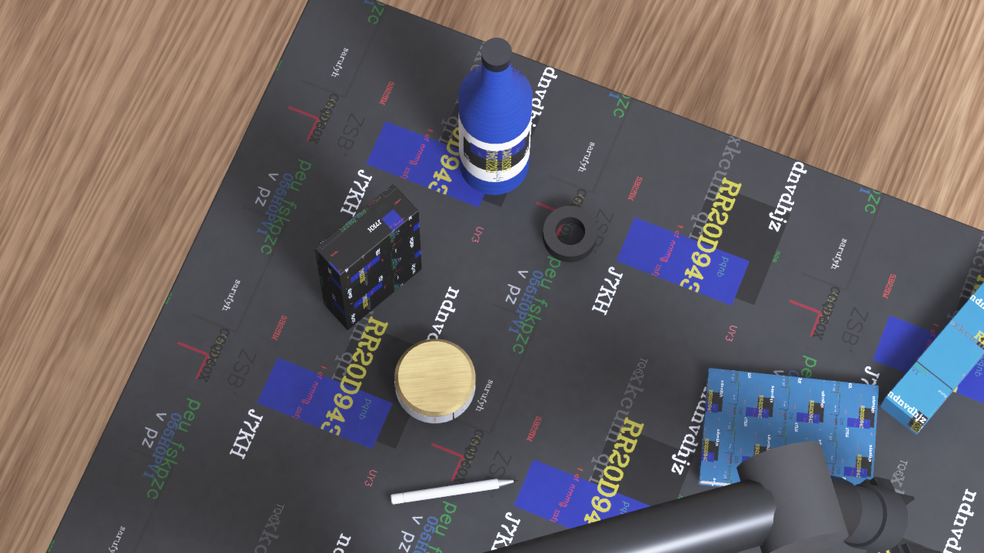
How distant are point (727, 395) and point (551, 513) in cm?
22.3

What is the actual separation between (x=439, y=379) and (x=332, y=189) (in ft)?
0.84

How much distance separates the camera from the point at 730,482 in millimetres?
2760

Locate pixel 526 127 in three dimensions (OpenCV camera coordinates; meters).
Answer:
(0.036, -0.154, 2.746)

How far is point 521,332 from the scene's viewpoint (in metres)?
2.83

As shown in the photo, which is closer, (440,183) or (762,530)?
(762,530)

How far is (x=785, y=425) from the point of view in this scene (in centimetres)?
278.0

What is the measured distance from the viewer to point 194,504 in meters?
2.77

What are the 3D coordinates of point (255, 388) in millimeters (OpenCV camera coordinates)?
(-250, 118, 2808)

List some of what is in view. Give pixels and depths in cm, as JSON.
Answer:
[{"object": "pen", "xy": [450, 490], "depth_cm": 276.4}]

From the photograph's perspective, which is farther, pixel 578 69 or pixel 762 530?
pixel 578 69

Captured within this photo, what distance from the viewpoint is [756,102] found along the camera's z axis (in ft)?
12.27

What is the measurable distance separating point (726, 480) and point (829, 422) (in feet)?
0.41

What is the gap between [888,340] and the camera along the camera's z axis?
283.1 cm

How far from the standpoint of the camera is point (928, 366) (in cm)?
278.2

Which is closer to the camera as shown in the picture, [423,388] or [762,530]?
[762,530]

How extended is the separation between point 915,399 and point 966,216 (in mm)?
964

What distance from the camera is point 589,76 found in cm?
374.9
